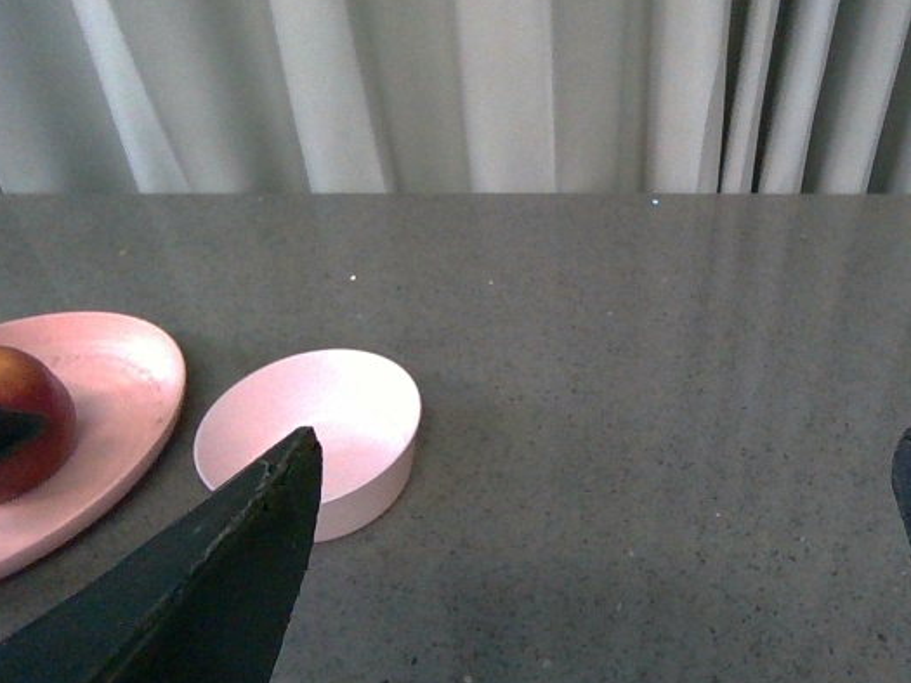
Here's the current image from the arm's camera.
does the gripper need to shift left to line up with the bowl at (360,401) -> yes
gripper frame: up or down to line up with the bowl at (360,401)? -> You'd move down.
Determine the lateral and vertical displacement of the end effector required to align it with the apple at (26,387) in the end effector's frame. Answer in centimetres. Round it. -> It's 30cm left and 17cm down.
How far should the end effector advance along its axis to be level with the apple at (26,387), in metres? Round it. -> About 0.23m along the axis.
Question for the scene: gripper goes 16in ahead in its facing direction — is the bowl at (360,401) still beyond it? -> no
